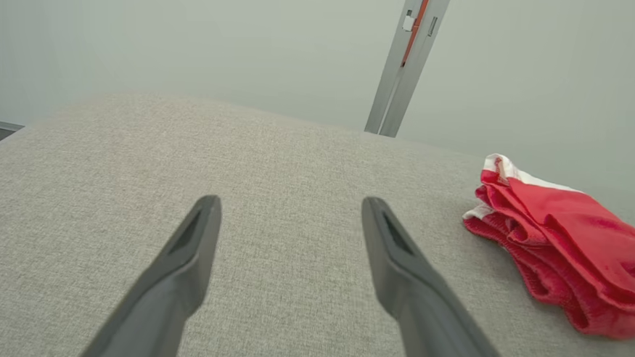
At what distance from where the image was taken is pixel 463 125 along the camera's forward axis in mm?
823

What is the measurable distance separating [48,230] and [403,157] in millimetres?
370

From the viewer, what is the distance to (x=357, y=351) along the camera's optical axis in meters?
0.212

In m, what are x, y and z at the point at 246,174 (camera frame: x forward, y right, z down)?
(0.332, -0.068, -0.004)

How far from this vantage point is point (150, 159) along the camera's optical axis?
32.4 centimetres

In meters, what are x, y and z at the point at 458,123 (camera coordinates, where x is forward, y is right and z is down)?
(0.821, 0.309, -0.121)

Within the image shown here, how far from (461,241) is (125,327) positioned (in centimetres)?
30.3

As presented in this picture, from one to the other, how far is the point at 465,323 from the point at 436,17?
2.484 ft

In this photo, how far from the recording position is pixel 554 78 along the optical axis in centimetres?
76.5

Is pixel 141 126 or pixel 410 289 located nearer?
pixel 410 289

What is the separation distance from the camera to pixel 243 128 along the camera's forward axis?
42.2cm

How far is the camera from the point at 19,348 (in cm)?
16.7

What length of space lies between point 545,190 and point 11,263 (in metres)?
0.407

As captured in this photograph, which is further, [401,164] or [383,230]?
[401,164]

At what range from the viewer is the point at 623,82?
76.4cm

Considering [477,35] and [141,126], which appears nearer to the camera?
[141,126]

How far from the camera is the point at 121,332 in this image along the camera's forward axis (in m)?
0.059
